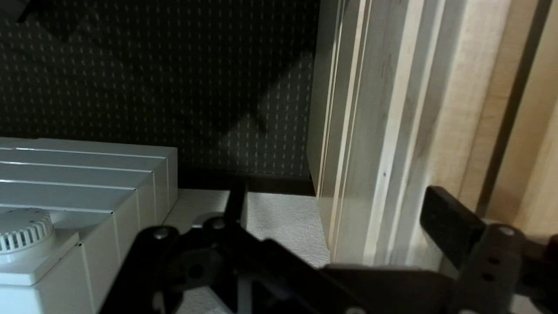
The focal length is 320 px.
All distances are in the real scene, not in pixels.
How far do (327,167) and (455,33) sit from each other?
1.048 ft

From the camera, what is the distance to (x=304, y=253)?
599mm

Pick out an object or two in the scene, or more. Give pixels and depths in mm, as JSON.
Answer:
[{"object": "floor", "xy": [196, 78], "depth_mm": 823}]

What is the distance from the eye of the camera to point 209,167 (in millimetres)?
908

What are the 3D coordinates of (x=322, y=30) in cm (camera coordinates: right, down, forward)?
(8.2, -24.2, 60.5)

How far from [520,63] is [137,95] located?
867 millimetres

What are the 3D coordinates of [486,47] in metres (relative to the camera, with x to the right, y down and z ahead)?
(0.085, -0.046, 0.132)

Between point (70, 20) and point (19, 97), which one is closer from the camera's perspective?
point (70, 20)

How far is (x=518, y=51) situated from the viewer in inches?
5.11

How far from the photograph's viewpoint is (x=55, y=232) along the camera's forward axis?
0.351 metres

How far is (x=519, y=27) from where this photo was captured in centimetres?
12.7

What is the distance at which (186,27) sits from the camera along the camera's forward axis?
78.4 centimetres

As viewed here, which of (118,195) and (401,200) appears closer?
(401,200)

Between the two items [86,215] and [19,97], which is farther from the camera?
[19,97]

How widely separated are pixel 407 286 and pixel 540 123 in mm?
79

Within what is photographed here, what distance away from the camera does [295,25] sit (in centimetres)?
76.4

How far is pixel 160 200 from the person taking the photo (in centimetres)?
63.6

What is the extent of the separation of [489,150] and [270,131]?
0.731m
